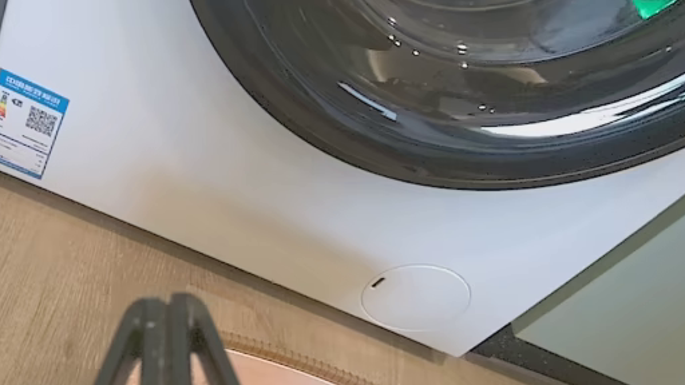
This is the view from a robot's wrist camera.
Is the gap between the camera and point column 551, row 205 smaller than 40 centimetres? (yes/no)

No

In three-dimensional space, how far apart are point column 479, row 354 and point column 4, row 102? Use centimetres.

Approximately 66.3 centimetres.

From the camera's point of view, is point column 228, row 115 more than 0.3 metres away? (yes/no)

Yes

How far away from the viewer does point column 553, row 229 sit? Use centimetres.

The depth is 68.4 centimetres.

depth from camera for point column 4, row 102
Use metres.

That's 0.562 metres.

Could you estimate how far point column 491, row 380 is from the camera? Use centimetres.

Its depth is about 88.6 centimetres.

